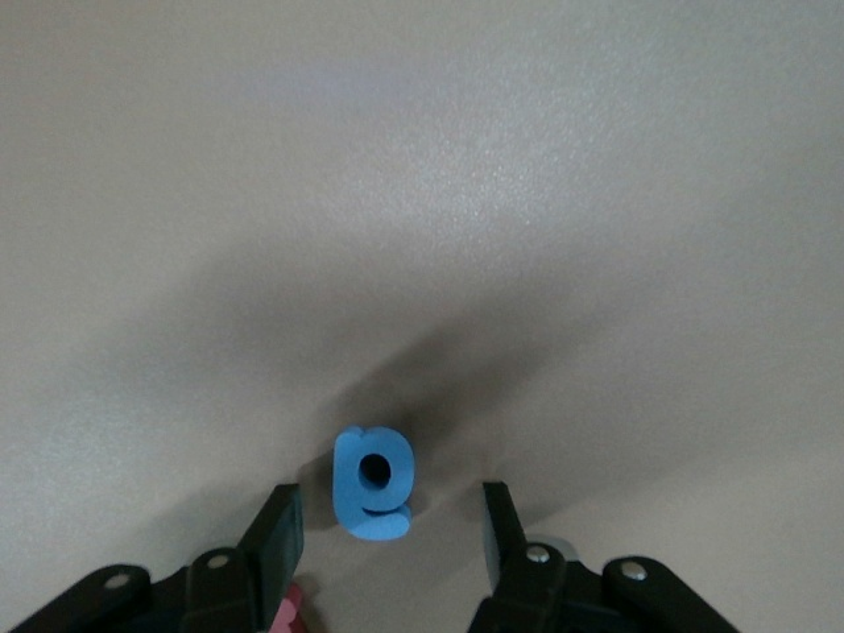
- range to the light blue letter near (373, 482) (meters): 0.154
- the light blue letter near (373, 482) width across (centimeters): 2.3
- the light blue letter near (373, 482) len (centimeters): 3.3
